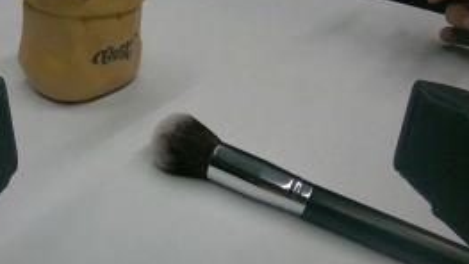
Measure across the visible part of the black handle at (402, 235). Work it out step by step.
Actual size ≈ 1.6 cm
Edge pixels: (394, 256), (408, 223)
Apparent size = √((408 − 394)² + (256 − 223)²) = 36 px
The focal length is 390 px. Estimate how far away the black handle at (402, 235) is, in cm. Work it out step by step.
Distance from the camera = focal length × actual size / apparent size = 390 × 1.6 / 36 = 17.3 cm
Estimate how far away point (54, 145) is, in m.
0.218
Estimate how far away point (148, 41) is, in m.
0.353
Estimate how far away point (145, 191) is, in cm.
19.6
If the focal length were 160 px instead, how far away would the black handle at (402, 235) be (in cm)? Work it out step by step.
Distance from the camera = focal length × actual size / apparent size = 160 × 1.6 / 36 = 7.1 cm
